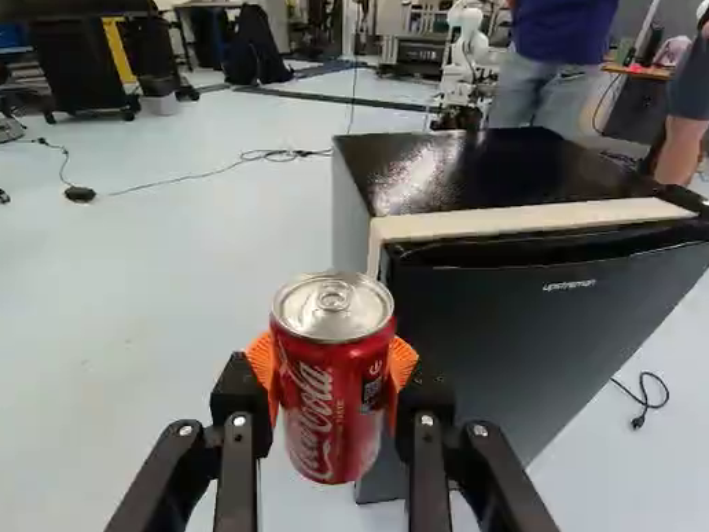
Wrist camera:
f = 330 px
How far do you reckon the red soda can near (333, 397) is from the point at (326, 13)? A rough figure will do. Around 9.1 meters, point to point.
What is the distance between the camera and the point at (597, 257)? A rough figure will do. Roughly 0.4 meters.
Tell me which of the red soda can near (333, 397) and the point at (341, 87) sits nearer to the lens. The nearer one is the red soda can near (333, 397).
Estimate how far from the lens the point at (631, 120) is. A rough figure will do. 3.0 meters or so.
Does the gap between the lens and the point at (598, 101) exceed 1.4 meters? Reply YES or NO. YES
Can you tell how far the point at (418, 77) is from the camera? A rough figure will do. I'd estimate 5.7 meters.
